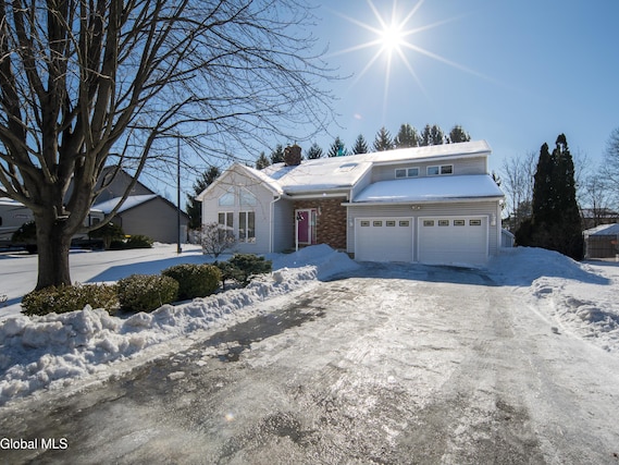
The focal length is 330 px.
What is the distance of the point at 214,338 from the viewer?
4.96 metres

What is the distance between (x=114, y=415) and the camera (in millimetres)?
2879

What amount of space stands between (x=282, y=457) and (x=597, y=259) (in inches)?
976

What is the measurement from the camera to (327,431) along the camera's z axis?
8.84 feet

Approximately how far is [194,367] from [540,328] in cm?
561

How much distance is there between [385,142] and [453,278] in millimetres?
33364

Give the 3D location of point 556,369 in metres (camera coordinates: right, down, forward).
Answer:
(2.96, 1.64, 3.95)

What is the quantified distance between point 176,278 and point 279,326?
2.75 m

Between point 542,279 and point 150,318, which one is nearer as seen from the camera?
point 150,318

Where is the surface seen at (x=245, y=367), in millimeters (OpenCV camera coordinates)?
(-784, 1639, 3943)

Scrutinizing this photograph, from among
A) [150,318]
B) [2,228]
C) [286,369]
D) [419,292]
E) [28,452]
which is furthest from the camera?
[2,228]

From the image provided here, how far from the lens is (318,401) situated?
3.17m

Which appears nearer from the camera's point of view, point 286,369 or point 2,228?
point 286,369

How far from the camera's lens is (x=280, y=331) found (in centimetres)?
533

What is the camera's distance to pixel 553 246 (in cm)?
1763

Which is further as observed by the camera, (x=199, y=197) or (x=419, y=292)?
(x=199, y=197)

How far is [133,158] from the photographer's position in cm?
696

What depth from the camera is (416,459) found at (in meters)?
2.38

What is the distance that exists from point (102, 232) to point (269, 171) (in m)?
11.2

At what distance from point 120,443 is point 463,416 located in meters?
2.89

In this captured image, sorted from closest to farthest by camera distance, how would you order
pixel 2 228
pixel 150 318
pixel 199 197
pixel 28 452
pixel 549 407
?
pixel 28 452 < pixel 549 407 < pixel 150 318 < pixel 199 197 < pixel 2 228

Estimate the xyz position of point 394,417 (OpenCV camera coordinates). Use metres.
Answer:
(0.75, 1.64, 2.90)

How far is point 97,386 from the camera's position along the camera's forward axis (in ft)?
11.1
